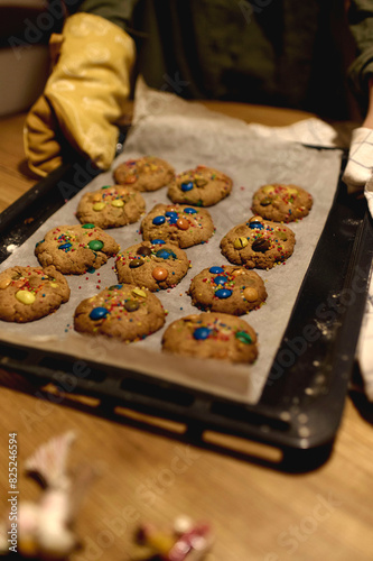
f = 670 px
How far apart are the cookie near (212, 338) and the yellow oven mitt near (81, 94) in real space, point to point? 37.7 centimetres
From end to end, how long is the cookie near (212, 338)? 8.3 centimetres
Depth of the cookie near (212, 338) from the viewer? 60.1 centimetres
